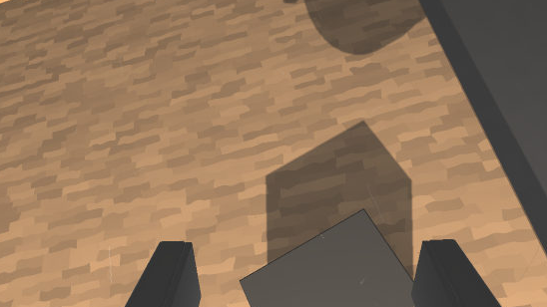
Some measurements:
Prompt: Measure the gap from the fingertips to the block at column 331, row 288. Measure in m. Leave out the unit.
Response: 0.115

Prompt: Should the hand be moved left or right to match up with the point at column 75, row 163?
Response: left

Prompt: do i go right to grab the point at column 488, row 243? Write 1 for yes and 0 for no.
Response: 1

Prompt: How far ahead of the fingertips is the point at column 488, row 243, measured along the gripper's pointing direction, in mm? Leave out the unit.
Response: 133

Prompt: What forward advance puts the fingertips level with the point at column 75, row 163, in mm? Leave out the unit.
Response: 263

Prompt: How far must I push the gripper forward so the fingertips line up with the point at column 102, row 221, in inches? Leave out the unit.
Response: 8.0

